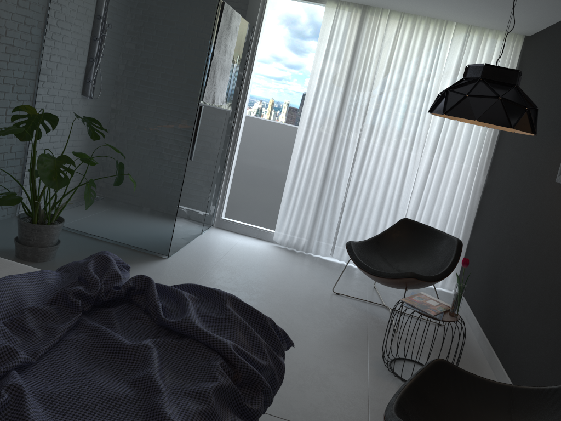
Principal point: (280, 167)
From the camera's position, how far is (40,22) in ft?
12.7

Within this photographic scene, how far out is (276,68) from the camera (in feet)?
16.1

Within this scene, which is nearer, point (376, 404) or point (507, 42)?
point (376, 404)

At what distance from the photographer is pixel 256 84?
496 cm

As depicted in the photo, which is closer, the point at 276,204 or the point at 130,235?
the point at 130,235

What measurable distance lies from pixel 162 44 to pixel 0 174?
166 centimetres

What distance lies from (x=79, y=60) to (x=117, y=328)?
282 centimetres

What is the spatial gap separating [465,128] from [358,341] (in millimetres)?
2370

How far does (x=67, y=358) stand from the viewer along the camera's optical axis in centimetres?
154

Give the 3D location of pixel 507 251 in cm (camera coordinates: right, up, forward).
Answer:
(166, -62, 354)

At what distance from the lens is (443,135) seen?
4578mm

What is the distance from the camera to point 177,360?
1.59 m

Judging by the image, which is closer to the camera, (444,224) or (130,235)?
(130,235)

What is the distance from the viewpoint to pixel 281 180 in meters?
5.01

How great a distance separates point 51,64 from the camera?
396 cm

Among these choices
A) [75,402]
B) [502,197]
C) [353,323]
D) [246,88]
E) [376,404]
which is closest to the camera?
[75,402]

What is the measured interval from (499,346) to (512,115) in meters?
1.67

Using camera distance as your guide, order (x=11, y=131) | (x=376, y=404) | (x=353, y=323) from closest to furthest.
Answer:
(x=376, y=404) < (x=11, y=131) < (x=353, y=323)

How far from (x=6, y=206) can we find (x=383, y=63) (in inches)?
140

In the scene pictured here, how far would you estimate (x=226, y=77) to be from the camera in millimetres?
4302

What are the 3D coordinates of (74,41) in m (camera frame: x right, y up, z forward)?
(-1.67, 1.02, 3.91)

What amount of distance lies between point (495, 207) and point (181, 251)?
2699 millimetres

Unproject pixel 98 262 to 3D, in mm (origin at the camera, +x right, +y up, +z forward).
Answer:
(-752, -392, 1997)
